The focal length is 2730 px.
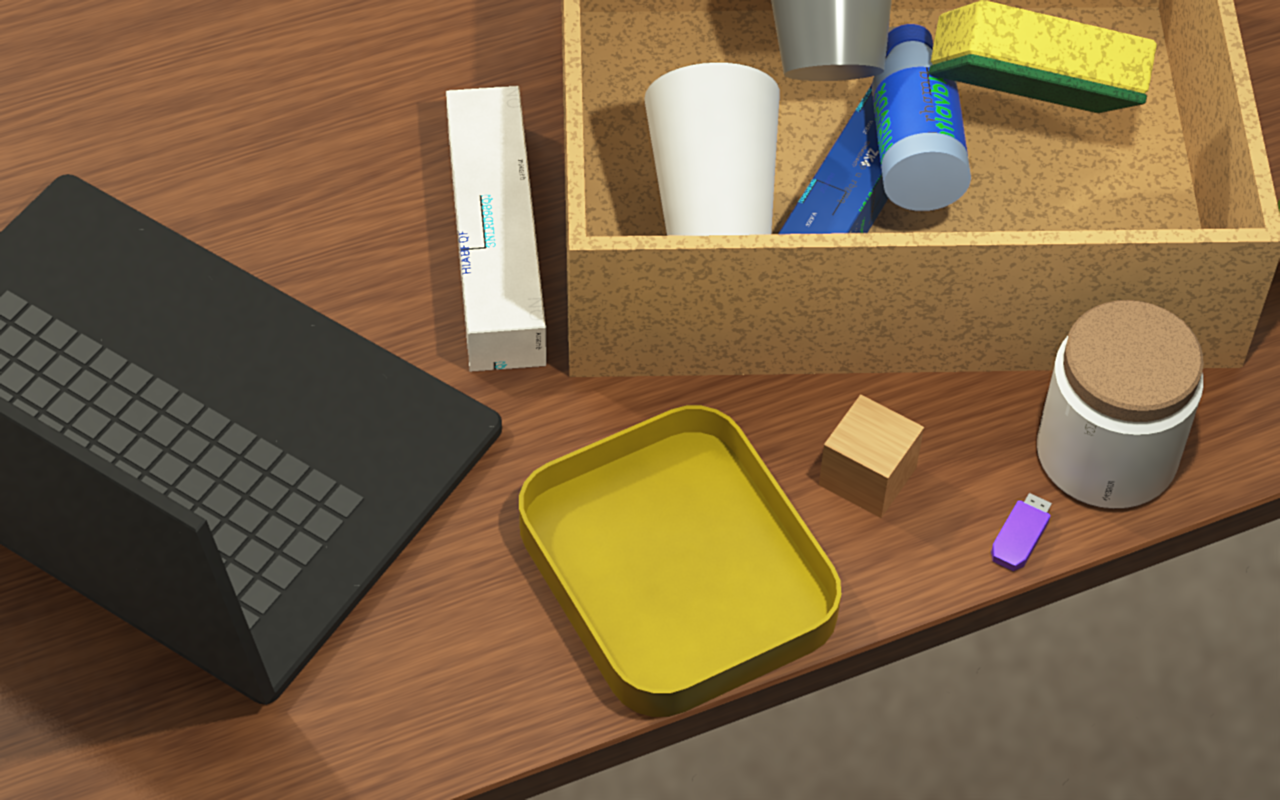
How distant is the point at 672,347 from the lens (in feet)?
5.215

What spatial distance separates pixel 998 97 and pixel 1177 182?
12.7 centimetres

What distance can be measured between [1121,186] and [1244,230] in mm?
178

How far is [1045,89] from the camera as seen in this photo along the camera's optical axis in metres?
1.594

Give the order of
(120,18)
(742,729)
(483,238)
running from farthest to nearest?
(742,729) > (120,18) > (483,238)

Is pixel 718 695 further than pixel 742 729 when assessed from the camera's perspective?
No

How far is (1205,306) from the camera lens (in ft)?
5.163

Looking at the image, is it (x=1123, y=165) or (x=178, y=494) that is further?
(x=1123, y=165)

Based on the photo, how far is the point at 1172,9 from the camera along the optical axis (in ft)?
5.740

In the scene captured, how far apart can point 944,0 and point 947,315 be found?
296mm

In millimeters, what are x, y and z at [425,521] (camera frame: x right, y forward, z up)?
(-121, 1544, -69)

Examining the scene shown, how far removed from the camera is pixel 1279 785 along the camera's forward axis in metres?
2.212

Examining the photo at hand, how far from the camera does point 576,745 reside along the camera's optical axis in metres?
1.469

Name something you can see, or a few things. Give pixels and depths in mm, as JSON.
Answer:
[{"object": "block", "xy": [870, 456], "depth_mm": 1532}, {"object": "tray", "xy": [678, 560], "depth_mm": 1534}]

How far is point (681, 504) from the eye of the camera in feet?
5.105

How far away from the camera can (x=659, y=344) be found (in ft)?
5.205

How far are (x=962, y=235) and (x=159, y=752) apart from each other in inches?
20.59

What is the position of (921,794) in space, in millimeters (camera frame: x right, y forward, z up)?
(227, 2200, -318)
